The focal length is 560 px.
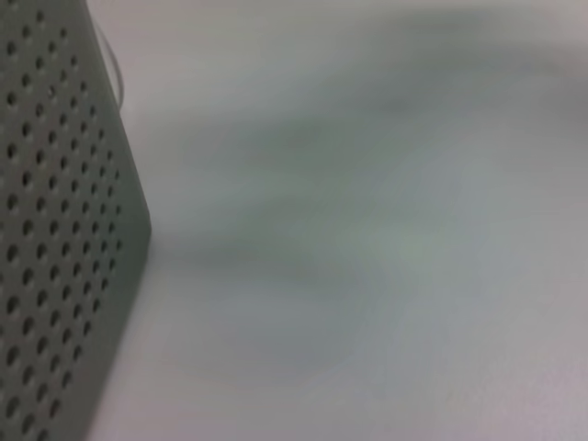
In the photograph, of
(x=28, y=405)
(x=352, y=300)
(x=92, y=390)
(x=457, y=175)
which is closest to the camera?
(x=28, y=405)

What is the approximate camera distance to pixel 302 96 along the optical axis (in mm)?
376

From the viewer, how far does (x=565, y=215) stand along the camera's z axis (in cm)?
27.7

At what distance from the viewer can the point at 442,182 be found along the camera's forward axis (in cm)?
30.3

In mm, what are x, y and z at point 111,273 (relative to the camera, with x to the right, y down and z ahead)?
(-71, 20, 225)

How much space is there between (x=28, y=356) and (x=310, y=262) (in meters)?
0.137

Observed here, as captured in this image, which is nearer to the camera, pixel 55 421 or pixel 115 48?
pixel 55 421

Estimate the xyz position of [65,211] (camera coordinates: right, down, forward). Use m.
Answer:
(-0.075, -0.004, 0.191)

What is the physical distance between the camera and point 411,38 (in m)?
0.419

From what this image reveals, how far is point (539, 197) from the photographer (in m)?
0.288

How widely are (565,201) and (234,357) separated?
18.2 cm

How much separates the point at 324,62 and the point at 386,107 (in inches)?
2.84

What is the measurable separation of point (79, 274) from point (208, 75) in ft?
0.799

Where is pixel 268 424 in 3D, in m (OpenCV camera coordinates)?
(-0.007, 0.076, 0.214)

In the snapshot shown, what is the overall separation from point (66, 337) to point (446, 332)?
149 mm

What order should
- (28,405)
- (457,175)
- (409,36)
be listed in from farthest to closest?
(409,36)
(457,175)
(28,405)

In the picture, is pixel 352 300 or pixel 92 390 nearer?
pixel 92 390

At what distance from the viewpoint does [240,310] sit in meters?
0.253

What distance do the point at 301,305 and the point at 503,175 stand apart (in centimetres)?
13.5

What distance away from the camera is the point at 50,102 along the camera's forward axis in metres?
0.182

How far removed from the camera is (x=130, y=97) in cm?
39.4

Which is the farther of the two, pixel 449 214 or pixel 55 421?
pixel 449 214

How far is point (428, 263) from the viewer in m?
0.264
